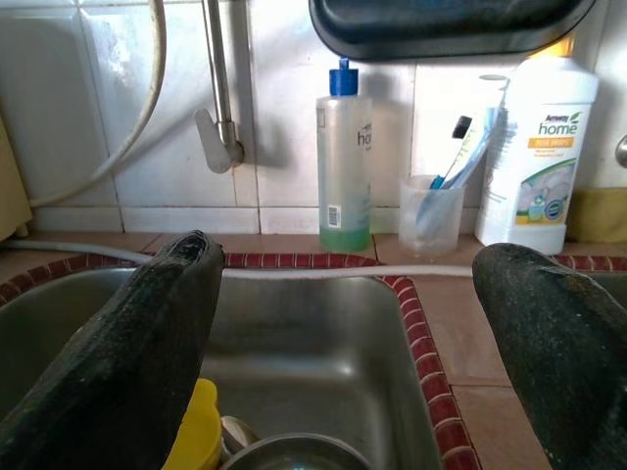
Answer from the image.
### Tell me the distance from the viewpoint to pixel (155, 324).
6.3 cm

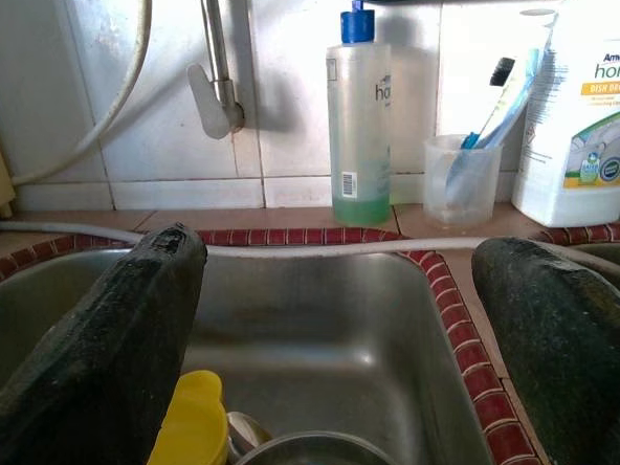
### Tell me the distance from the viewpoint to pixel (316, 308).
43.0 cm

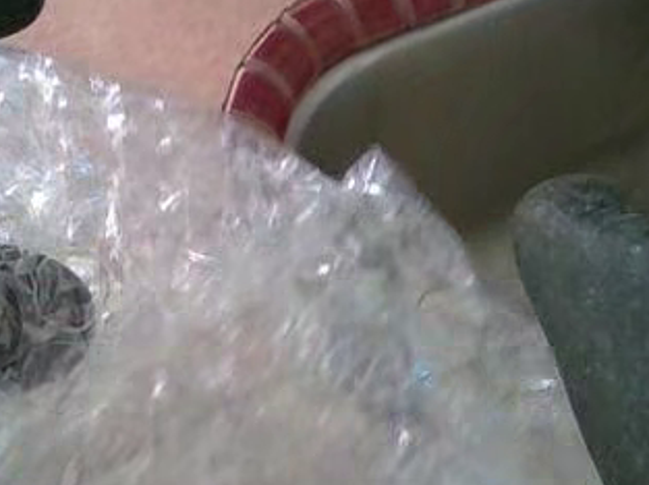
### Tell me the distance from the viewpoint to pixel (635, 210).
8.8 cm

